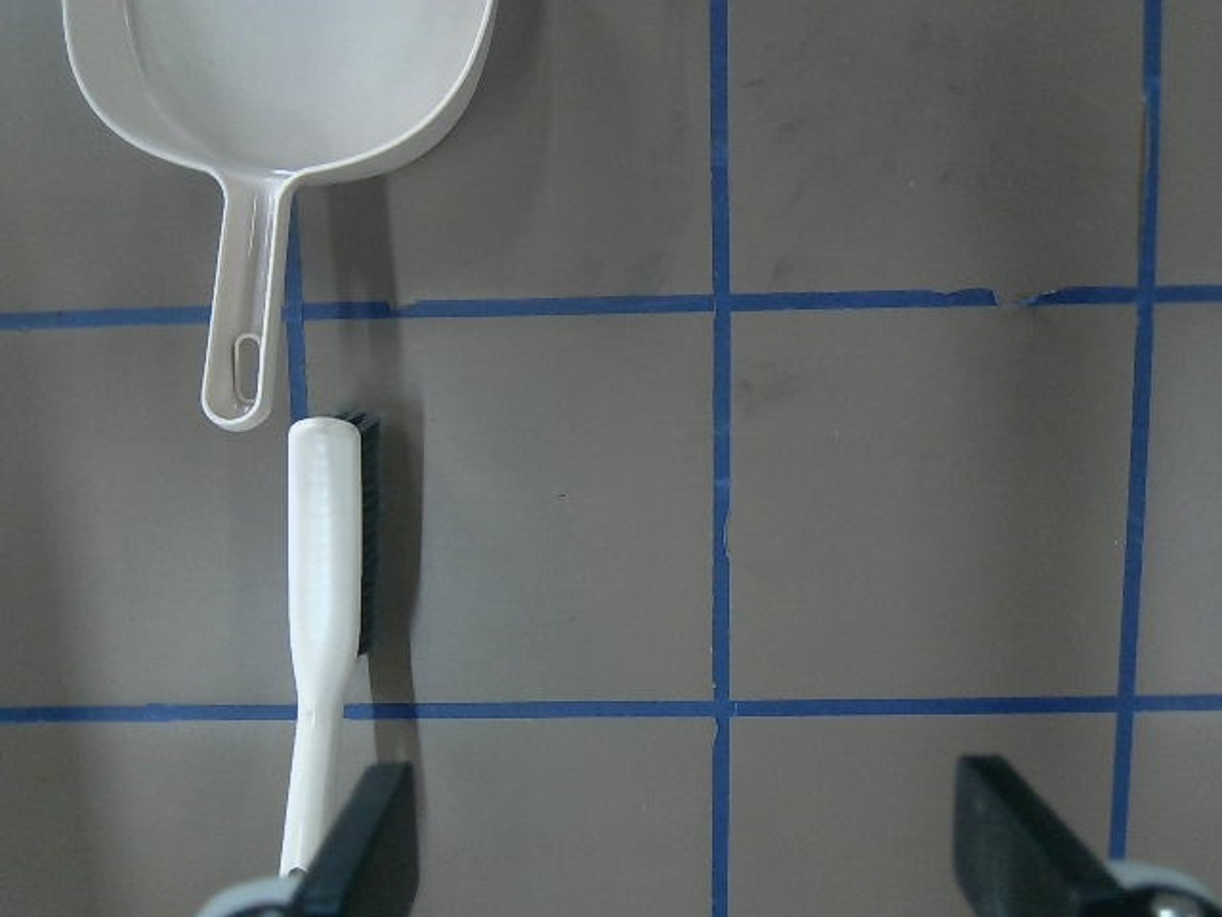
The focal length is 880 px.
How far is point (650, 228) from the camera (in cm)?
49.4
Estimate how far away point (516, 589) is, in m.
0.519
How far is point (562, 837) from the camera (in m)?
0.533
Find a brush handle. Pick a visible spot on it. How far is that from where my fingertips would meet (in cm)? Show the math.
Where the fingertips would meet: pixel (682, 784), depth ≈ 16.0 cm
Brush handle: pixel (325, 444), depth ≈ 45.9 cm
Forward = object depth - fingertip depth = 45.9 - 16.0 = 29.9 cm
Right of the fingertips ≈ -16.5 cm
Down from the fingertips ≈ -6.4 cm
Distance = √(forward² + right² + down²) = √(29.9² + (-16.5)² + (-6.4)²) = 34.7 cm
